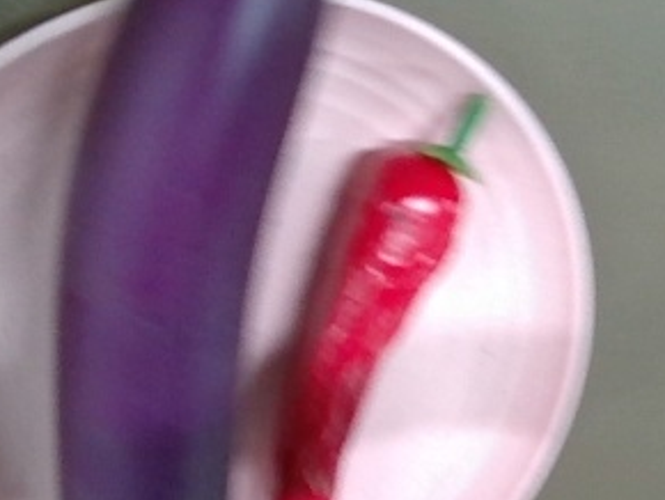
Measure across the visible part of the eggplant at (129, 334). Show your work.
Physical size ≈ 3.7 cm
Edge pixels: (60, 325), (237, 350)
Size in pixels = √((237 - 60)² + (350 - 325)²) = 179 px
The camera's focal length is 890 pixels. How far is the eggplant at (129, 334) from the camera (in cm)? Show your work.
Depth = focal length · physical size / size in pixels = 890 · 3.7 / 179 = 18.4 cm
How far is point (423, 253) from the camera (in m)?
0.232
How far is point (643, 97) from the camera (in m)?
0.286
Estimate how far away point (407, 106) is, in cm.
23.8
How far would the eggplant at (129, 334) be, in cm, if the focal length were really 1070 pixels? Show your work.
Depth = focal length · physical size / size in pixels = 1070 · 3.7 / 179 = 22.1 cm
